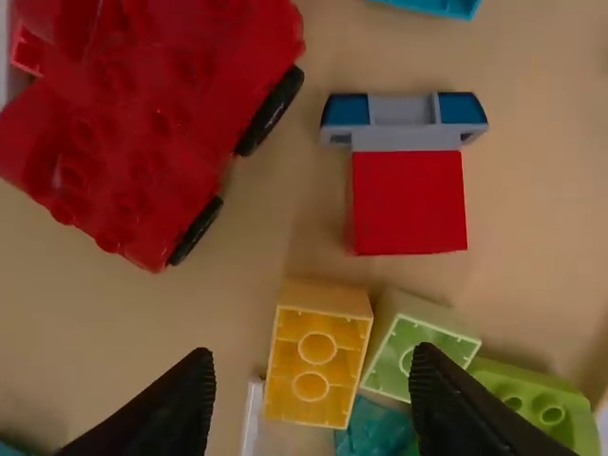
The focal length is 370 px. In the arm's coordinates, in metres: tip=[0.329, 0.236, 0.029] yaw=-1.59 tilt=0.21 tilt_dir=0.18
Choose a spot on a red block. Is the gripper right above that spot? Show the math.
Red block: pixel (408, 194)
Spot straight below the gripper: (318, 306)
Error right in the picture ~ 0.027 m
Error up in the picture ~ 0.041 m
Picture right, in the arm's axes = (cos(yaw), sin(yaw)) = (cos(-1.59), sin(-1.59)) = (-0.019, -1.000)
Picture up, in the arm's axes = (-sin(yaw), cos(yaw)) = (1.000, -0.019)
Move = error right * picture right + error up * picture up = 0.027 * (-0.019, -1.000) + 0.041 * (1.000, -0.019) = (0.040, -0.028) m
Target = tip + move = (0.329, 0.236) + (0.040, -0.028) = (0.369, 0.208) m
Distance to move = sqrt(0.040**2 + (-0.028)**2) = 0.049 m
Lined up (within 0.02 m)? 0.049 >= 0.02, so no
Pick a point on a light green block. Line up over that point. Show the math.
Light green block: pixel (545, 399)
Spot straight below the gripper: (318, 306)
Error right in the picture ~ 0.085 m
Error up in the picture ~ -0.039 m
Picture right, in the arm's axes = (cos(yaw), sin(yaw)) = (cos(-1.59), sin(-1.59)) = (-0.019, -1.000)
Picture up, in the arm's axes = (-sin(yaw), cos(yaw)) = (1.000, -0.019)
Move = error right * picture right + error up * picture up = 0.085 * (-0.019, -1.000) + (-0.039) * (1.000, -0.019) = (-0.041, -0.084) m
Target = tip + move = (0.329, 0.236) + (-0.041, -0.084) = (0.288, 0.152) m
Distance to move = sqrt((-0.041)**2 + (-0.084)**2) = 0.093 m
Already lined up (within 0.02 m)? 0.093 >= 0.02, so no
